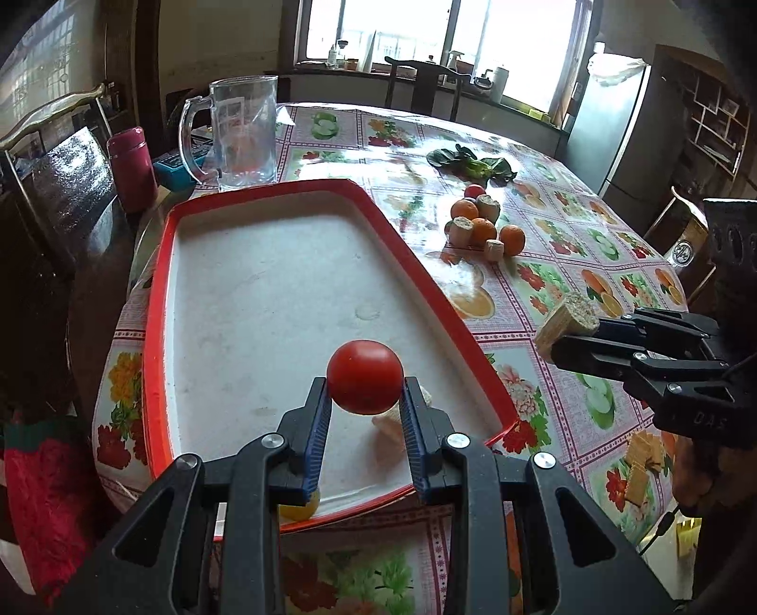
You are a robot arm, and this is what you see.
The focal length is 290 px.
<question>If the robot must leave behind whichever item appears nearer the bottom of the photo, which of the magenta flask or the red tomato seen at (364, 376) does it take?</question>
<answer>the magenta flask</answer>
<question>If the magenta flask and the red tomato seen at (364, 376) were packed into a tray keeping their left-to-right order from the photo, which end would the red tomato seen at (364, 376) go in, right or left?</question>
<answer>right</answer>
<question>If you kept only the pixel columns with index below width / 2, would the part of the red-rimmed white tray seen at (161, 303) still be visible?</question>
<answer>yes</answer>
<question>If the photo were rotated 180 degrees, which side of the magenta flask would the red tomato seen at (364, 376) be on, left or right?</question>
<answer>left</answer>
